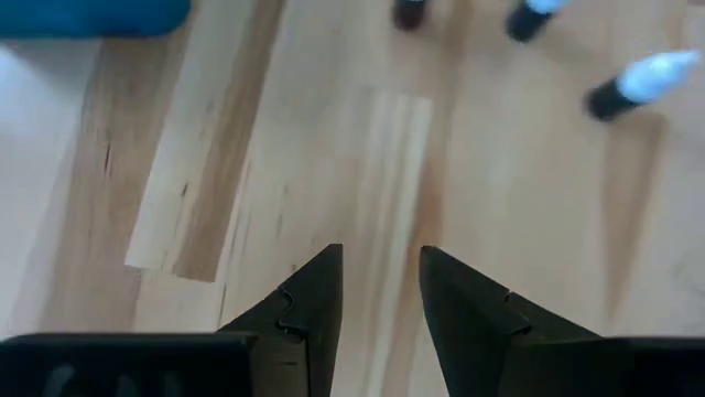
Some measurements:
**Question:** Is the gap between the fingertips and the small bottle at (654, 73) smaller than 60mm?
**Answer:** no

